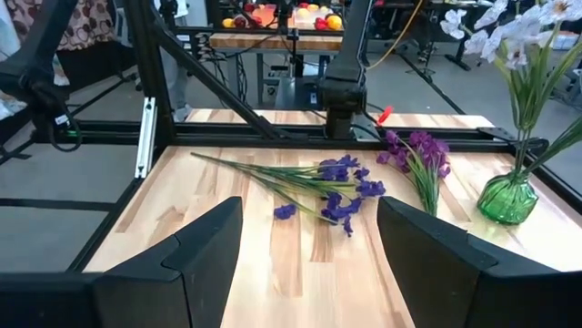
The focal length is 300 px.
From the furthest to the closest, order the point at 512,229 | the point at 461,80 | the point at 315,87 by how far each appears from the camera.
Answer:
1. the point at 461,80
2. the point at 315,87
3. the point at 512,229

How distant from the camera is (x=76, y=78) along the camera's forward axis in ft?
9.668

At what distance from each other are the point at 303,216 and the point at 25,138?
2734mm

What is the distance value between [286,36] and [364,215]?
125.7cm

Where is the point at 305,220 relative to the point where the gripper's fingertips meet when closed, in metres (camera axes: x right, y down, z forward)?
(0.013, 0.071, 0.339)

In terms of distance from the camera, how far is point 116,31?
320.3 centimetres

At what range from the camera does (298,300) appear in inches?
13.40

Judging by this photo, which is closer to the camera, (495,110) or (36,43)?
(36,43)

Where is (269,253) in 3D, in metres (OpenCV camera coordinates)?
(-0.026, 0.124, 0.395)

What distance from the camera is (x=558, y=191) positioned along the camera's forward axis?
1.661 feet

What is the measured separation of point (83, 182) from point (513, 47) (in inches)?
84.64

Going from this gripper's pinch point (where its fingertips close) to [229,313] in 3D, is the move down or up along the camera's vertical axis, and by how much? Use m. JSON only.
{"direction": "down", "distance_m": 0.151}

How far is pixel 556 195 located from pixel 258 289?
53.1 centimetres

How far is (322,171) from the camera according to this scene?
0.516 m

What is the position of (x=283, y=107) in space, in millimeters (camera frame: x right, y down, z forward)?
(-52, -461, 2568)

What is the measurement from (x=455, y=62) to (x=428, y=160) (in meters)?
4.390

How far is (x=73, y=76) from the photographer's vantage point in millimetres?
2912

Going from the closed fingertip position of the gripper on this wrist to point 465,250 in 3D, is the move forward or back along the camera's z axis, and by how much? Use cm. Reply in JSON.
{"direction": "back", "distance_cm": 4.2}

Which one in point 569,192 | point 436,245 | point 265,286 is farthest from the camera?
point 569,192

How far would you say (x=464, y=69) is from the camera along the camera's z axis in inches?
156.75

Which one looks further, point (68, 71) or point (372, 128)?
point (68, 71)

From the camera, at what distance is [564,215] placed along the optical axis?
0.466 m

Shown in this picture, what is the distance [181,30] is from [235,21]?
0.302 m

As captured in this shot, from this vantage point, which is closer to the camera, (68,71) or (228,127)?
(228,127)

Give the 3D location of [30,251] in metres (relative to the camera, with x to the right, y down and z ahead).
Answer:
(-1.221, 0.428, 1.380)

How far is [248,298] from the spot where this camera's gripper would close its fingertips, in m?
0.277

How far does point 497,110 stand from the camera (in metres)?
2.887
